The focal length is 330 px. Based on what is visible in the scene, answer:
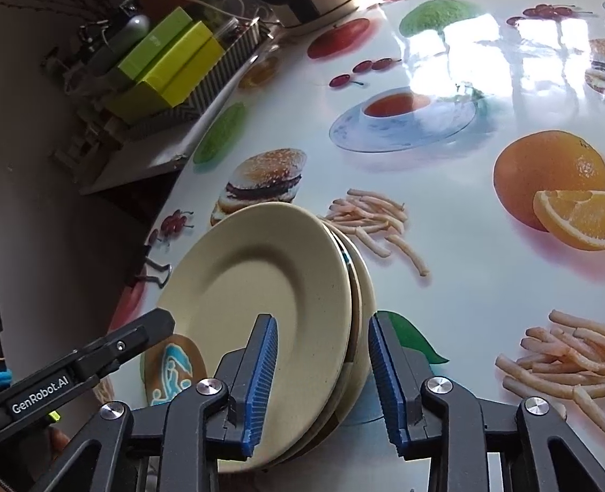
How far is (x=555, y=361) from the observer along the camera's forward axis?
0.095m

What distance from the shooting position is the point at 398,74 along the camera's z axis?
230mm

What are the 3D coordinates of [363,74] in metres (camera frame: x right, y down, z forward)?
(0.052, -0.150, 0.257)

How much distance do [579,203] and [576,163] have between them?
0.98 inches

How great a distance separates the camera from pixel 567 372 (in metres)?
0.090

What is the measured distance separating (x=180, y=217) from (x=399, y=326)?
0.248 meters

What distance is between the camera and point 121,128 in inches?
25.60

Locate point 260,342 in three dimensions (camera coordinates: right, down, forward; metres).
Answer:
(-0.014, 0.031, 0.103)

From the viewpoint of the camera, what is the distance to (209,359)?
0.168 m

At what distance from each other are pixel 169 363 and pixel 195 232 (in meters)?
0.137

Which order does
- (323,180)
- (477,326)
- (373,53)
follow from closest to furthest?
(477,326) < (323,180) < (373,53)

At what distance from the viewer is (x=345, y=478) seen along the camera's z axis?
12.1 cm

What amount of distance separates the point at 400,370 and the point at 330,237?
0.222 ft

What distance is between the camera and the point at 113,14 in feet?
1.302

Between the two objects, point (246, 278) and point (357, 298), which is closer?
point (357, 298)

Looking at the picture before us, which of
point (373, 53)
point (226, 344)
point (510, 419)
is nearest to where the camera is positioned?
point (510, 419)

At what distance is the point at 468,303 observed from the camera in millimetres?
129

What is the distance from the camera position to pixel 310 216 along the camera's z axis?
148 mm

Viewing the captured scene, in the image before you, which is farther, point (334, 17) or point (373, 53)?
point (334, 17)

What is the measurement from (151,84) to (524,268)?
501mm

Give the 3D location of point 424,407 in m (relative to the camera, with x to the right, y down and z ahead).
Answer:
(0.031, 0.041, 0.073)

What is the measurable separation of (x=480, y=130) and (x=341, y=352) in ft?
0.485

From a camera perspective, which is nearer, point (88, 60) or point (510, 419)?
point (510, 419)
